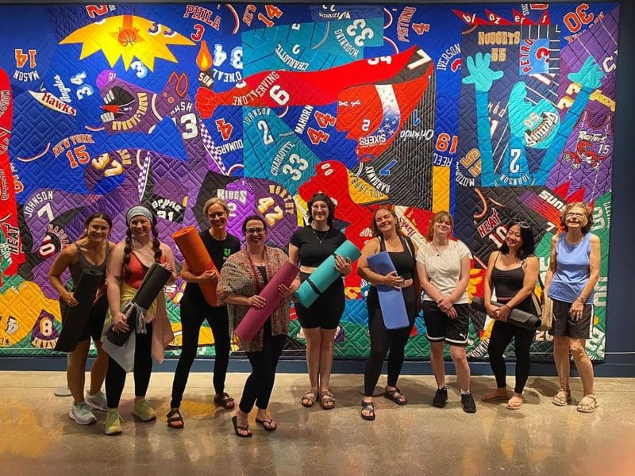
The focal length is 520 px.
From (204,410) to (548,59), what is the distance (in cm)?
369

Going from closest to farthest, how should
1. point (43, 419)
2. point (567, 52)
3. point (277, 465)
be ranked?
1. point (277, 465)
2. point (43, 419)
3. point (567, 52)

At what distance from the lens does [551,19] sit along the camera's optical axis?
4.04 m

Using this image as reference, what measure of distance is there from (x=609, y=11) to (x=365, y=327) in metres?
3.14

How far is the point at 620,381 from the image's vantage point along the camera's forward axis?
4121 millimetres

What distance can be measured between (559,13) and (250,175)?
8.98 feet

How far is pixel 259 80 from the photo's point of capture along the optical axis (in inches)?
162

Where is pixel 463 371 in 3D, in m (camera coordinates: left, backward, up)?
(-0.99, -3.49, -0.90)

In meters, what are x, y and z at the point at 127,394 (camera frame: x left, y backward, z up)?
(1.40, -3.79, -1.15)

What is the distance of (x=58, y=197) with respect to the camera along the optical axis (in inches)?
164

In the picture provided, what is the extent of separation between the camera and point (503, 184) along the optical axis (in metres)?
4.13

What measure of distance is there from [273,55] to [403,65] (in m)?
1.03

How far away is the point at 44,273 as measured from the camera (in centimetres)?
423

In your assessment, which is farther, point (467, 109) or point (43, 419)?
point (467, 109)

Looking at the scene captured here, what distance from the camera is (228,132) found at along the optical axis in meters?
4.14

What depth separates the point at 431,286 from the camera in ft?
11.3

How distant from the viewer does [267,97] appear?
4113mm

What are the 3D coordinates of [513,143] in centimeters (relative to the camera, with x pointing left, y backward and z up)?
(-156, -410, 75)

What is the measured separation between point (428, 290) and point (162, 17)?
295 cm

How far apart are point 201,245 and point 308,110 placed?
5.19 ft

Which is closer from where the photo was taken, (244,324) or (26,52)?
(244,324)

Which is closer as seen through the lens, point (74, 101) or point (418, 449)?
point (418, 449)

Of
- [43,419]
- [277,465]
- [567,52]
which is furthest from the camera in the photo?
[567,52]
